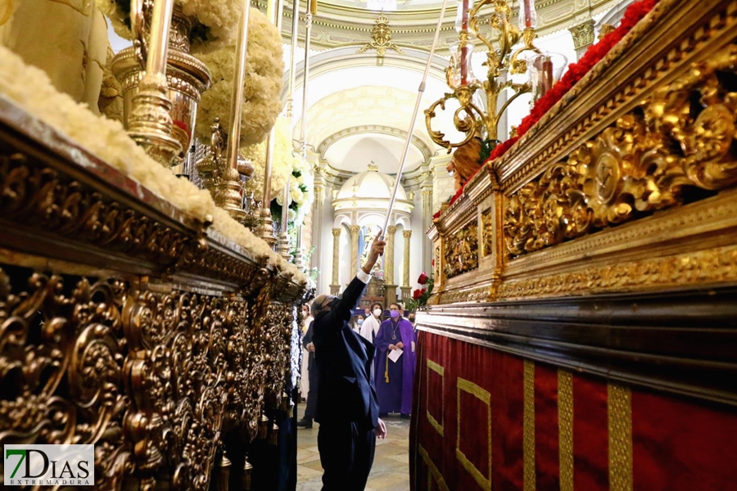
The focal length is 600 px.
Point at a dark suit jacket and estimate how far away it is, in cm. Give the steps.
Position in the image: (343, 364)
Endpoints: (348, 420), (353, 279)
Apparent size = √((353 − 348)² + (420 − 279)²) = 141 px
Actual size ≈ 93.9 cm
Distance from the camera = focal length × actual size ÷ apparent size = 600 × 93.9 ÷ 141 = 399.6 cm
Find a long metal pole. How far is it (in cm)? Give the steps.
Position in the image: (305, 79)
Endpoints: (303, 158), (308, 4)
Apparent size = √((308 − 303)² + (158 − 4)²) = 154 px
Actual size ≈ 114.9 cm
Distance from the camera = focal length × actual size ÷ apparent size = 600 × 114.9 ÷ 154 = 447.7 cm
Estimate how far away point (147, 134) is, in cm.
194.9
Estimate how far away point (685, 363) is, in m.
1.80
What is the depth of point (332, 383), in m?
3.98
